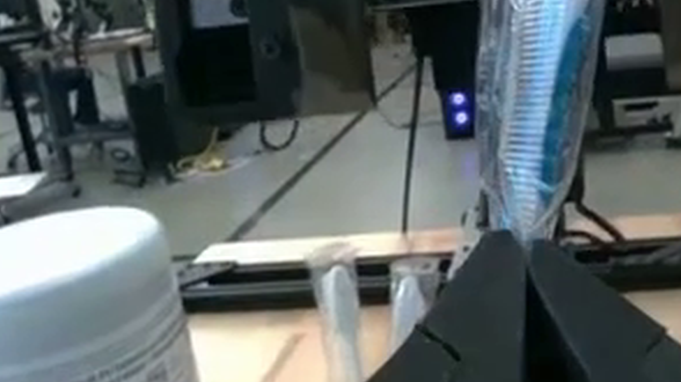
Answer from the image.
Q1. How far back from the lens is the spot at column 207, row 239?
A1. Looks like 346.3 cm.

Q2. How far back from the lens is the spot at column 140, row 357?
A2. Looks like 33.1 cm.

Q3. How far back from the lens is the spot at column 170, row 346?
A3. Looks like 35.0 cm.

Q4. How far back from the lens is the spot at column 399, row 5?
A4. Looks like 18.8 cm.

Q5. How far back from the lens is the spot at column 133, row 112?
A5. Looks like 437.1 cm.

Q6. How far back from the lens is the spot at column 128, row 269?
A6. Looks like 32.9 cm.

